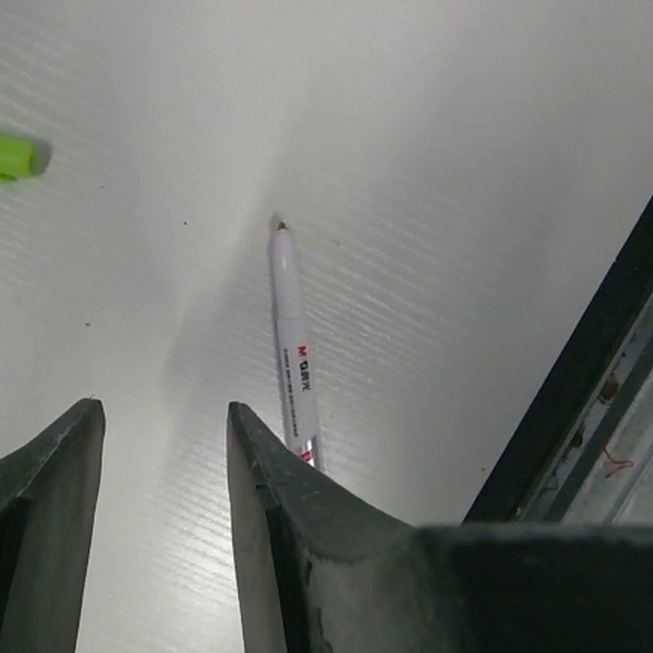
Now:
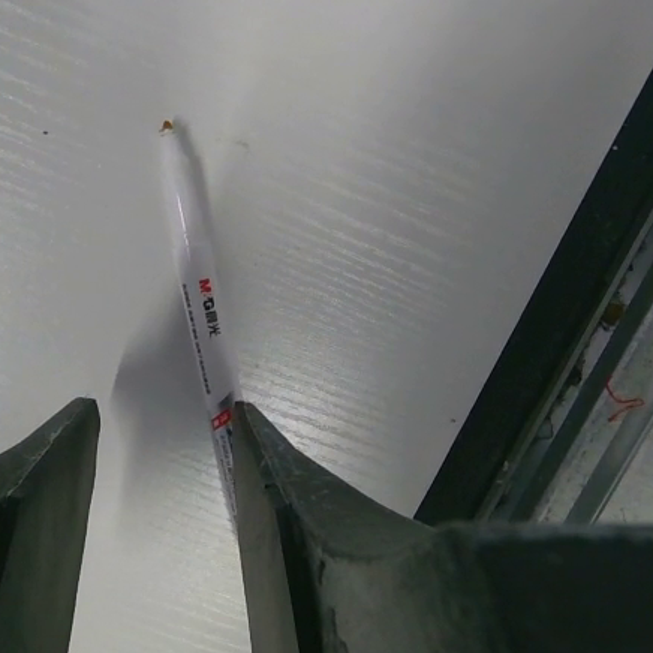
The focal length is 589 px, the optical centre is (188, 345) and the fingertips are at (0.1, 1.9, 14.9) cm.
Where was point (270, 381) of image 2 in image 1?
[341, 429]
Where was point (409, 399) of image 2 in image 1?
[446, 449]
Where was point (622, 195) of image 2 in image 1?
[620, 298]
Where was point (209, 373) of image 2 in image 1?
[298, 420]
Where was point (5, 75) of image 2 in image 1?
[158, 177]
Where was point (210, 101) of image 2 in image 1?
[314, 209]
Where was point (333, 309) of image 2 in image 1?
[394, 374]
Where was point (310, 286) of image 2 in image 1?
[379, 356]
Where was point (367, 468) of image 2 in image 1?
[408, 503]
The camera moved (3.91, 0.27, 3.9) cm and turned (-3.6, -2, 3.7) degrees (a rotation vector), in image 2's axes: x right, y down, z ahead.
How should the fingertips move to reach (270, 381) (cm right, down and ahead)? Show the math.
In image 1: (341, 429)
Lens distortion: small
With the camera's turn undone = (341, 429) rotated by (3.6, 2, -3.7) degrees = (366, 381)
Disparity in x = 366 - 270 = 96 px
Pixels from centre = 366 - 188 = 178 px
Depth = (focal length × move right - pixels from centre × move ahead) / disparity = (589 × 3.91 - 178 × 3.9) / 96 = (2302.99 - 694.2) / 96 = 1608.79 / 96 = 16.8 cm
Right of the camera = (x - centre x) × depth / focal length = (270 - 188) × 16.8 / 589 = 2.3 cm
Down from the camera = (y - centre y) × depth / focal length = (381 - 345) × 16.8 / 589 = 1.0 cm
From the fingertips = (right, down, depth) - fingertips = (2.3, 1.0, 16.8) - (0.1, 1.9, 14.9) = (2.2, -0.9, 1.9) cm
Would the fingertips close on that exact spot? no
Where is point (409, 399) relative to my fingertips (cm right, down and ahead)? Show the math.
In image 1: (446, 449)
Lens distortion: small
With the camera's turn undone = (446, 449) rotated by (3.6, 2, -3.7) degrees = (474, 395)
Disparity in x = 474 - 409 = 65 px
Pixels from centre = 474 - 188 = 286 px
Depth = (focal length × move right - pixels from centre × move ahead) / disparity = (589 × 3.91 - 286 × 3.9) / 65 = (2302.99 - 1115.4) / 65 = 1187.59 / 65 = 18.3 cm
Right of the camera = (x - centre x) × depth / focal length = (409 - 188) × 18.3 / 589 = 6.9 cm
Down from the camera = (y - centre y) × depth / focal length = (399 - 345) × 18.3 / 589 = 1.7 cm
From the fingertips = (right, down, depth) - fingertips = (6.9, 1.7, 18.3) - (0.1, 1.9, 14.9) = (6.8, -0.2, 3.4) cm
Would the fingertips close on that exact spot? no
